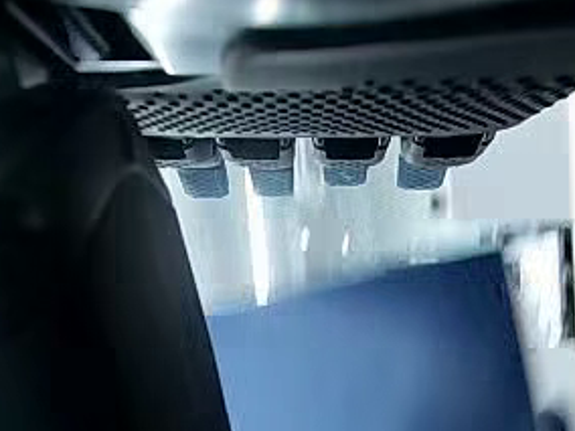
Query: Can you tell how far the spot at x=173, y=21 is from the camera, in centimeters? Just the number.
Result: 5.3
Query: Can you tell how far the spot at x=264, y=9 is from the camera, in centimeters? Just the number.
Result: 5.1
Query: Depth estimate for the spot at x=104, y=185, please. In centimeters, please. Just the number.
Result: 5.2
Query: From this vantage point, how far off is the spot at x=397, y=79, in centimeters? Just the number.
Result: 6.2
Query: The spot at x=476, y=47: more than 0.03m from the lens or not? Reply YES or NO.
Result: YES
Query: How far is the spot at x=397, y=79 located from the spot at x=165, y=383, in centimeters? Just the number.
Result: 3.7
